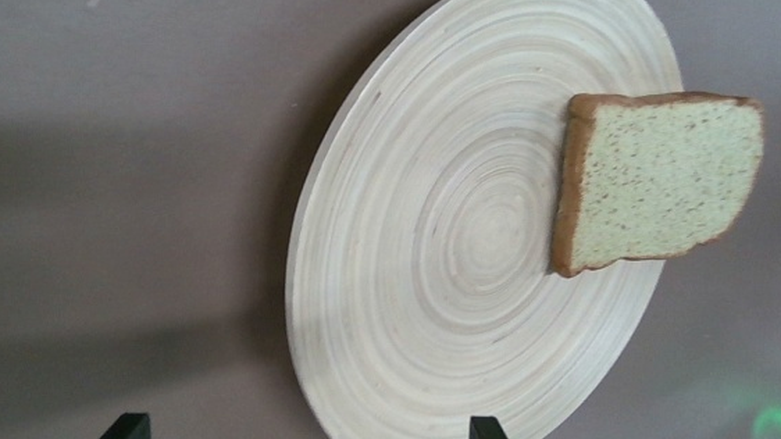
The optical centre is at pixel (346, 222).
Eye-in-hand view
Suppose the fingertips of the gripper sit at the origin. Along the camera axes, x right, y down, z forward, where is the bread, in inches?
[8.1, -3.5, 6.8]
